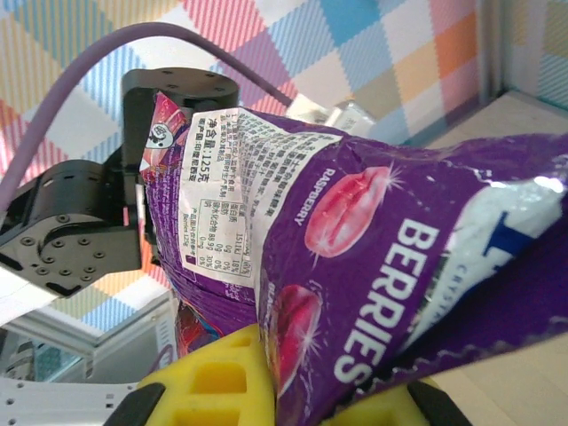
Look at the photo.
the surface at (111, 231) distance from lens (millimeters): 212
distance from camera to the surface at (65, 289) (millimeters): 230
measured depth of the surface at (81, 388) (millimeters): 368
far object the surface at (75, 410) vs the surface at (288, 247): surface at (75, 410)
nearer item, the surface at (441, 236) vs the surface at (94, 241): surface at (441, 236)
